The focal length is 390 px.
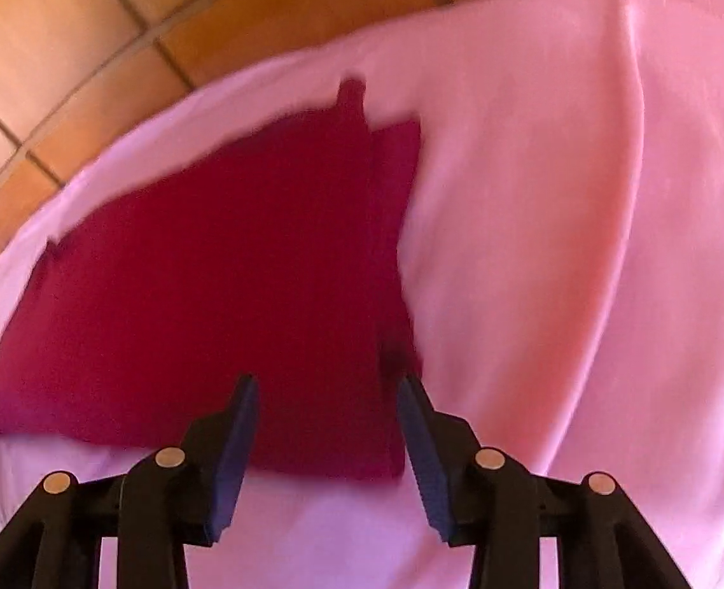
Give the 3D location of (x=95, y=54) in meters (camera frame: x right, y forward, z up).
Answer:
(-0.391, 0.406, 0.364)

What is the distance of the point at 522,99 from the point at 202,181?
245mm

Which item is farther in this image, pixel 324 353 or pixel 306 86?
pixel 306 86

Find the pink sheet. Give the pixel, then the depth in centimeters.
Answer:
[611, 244], 16.2 centimeters

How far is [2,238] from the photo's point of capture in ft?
2.293

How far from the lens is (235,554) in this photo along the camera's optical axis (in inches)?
5.80

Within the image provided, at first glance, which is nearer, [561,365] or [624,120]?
[561,365]

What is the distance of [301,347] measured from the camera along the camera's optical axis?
0.181m

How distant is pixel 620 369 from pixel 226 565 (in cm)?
19.5

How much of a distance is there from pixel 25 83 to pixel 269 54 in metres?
0.439

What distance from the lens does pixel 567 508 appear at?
0.224ft

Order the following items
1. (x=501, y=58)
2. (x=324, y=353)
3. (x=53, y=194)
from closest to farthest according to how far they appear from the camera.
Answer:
(x=324, y=353) < (x=501, y=58) < (x=53, y=194)

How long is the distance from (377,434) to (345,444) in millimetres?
14

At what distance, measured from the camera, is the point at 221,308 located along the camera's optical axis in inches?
8.14

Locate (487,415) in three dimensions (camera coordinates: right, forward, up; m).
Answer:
(0.051, 0.147, -0.048)

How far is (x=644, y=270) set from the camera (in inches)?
5.85

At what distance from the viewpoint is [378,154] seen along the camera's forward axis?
0.229 meters

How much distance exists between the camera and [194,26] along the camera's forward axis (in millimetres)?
407
